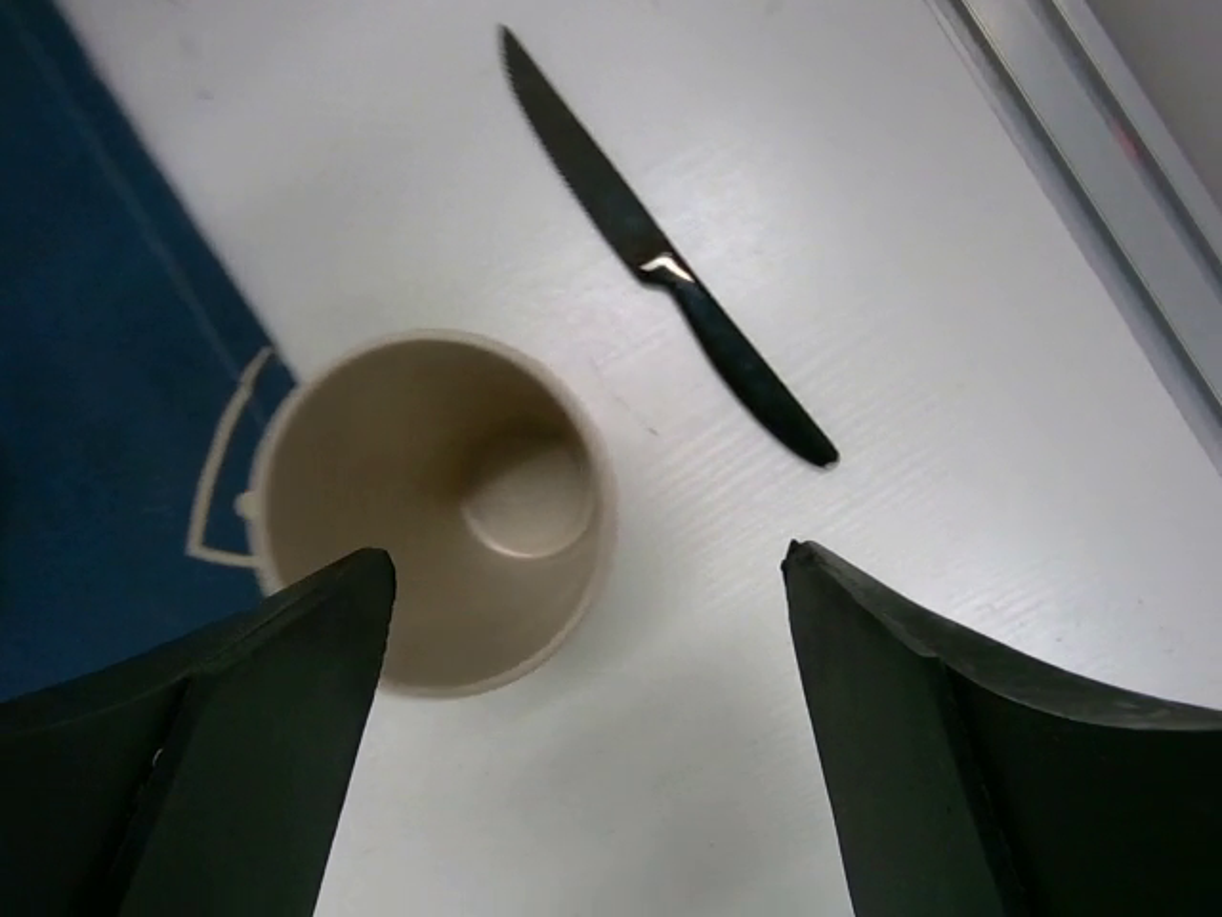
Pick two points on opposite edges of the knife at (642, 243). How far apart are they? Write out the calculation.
True span ≈ 20.1 cm
Opposite edges: (504, 66), (815, 465)
Apparent span = √((815 - 504)² + (465 - 66)²) = 506 px
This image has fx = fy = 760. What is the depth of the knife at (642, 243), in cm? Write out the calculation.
Depth = focal length × true span / apparent span = 760 × 20.1 / 506 = 30.2 cm
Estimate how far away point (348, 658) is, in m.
0.125
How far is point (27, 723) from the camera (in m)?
0.067
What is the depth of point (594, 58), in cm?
29.9
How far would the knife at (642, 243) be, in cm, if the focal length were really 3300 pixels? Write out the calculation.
Depth = focal length × true span / apparent span = 3300 × 20.1 / 506 = 131.1 cm
